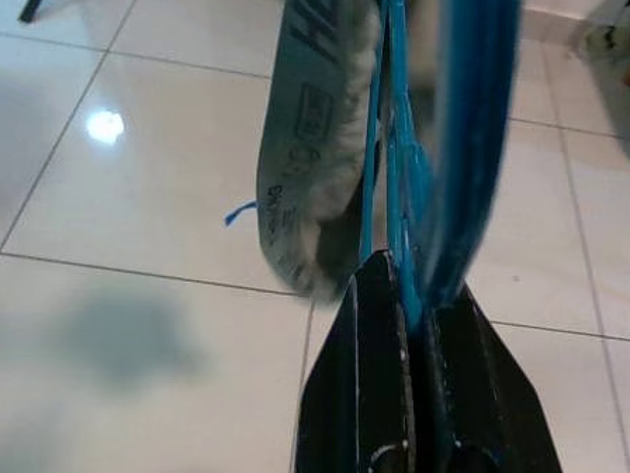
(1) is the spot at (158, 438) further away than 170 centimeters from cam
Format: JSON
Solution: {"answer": false}
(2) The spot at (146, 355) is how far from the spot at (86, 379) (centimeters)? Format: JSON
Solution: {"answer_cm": 8.9}
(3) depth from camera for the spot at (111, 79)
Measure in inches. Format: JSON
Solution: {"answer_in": 47.8}
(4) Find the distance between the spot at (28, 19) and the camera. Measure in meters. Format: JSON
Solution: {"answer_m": 1.254}
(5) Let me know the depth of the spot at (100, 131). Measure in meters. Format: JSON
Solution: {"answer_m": 1.134}
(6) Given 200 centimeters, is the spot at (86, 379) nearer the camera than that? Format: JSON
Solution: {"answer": true}
